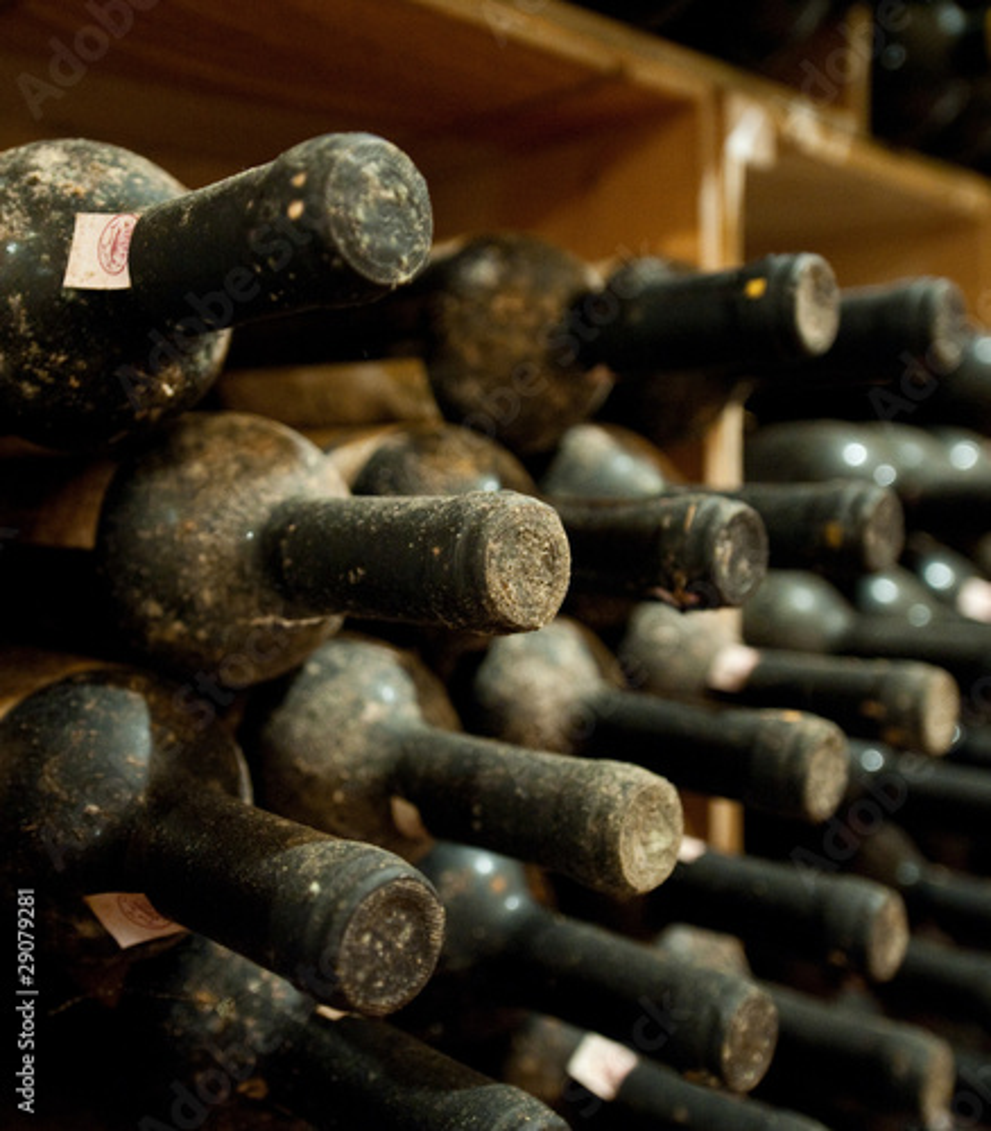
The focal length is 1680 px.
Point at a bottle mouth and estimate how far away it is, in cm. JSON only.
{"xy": [378, 211], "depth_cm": 33.1}
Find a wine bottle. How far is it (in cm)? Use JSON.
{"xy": [571, 329], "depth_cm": 48.9}
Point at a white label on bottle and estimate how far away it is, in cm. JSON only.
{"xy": [130, 917], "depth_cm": 38.1}
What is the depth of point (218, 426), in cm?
41.2
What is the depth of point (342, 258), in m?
0.33
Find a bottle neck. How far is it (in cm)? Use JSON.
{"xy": [424, 559], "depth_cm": 34.7}
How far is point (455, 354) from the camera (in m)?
0.48
